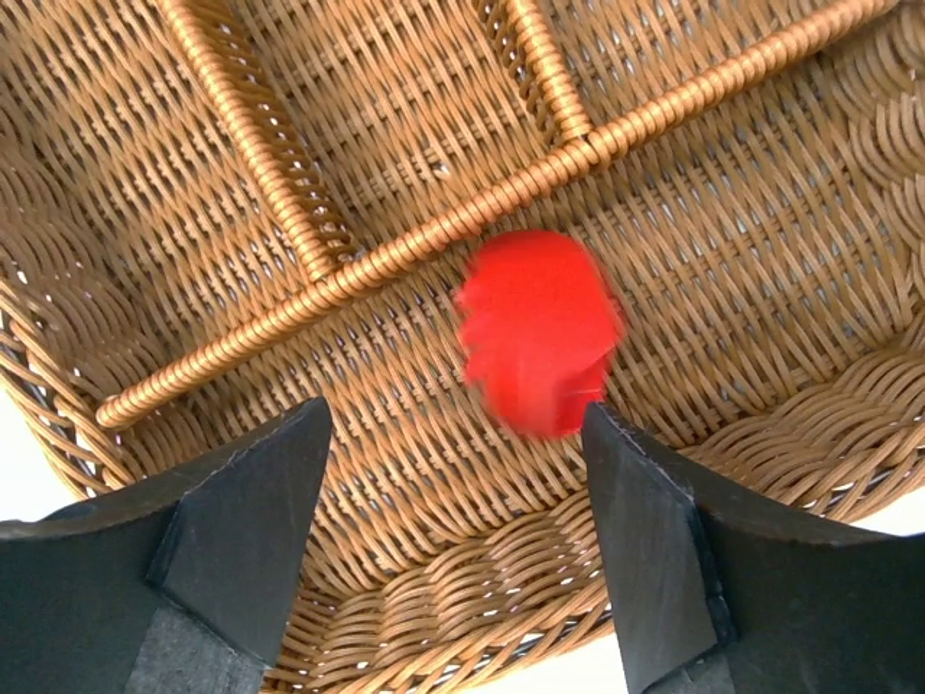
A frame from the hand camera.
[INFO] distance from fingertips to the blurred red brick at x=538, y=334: 4 cm
